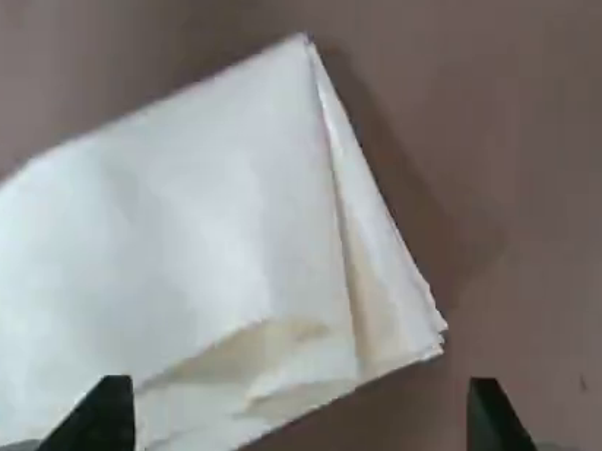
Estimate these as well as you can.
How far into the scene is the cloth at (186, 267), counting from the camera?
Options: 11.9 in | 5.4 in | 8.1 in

11.9 in

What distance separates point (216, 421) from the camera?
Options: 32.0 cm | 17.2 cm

32.0 cm

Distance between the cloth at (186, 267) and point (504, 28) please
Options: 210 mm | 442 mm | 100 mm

210 mm

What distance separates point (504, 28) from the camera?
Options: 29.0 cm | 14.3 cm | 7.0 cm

29.0 cm

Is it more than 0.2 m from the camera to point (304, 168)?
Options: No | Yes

Yes

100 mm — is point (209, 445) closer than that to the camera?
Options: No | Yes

No

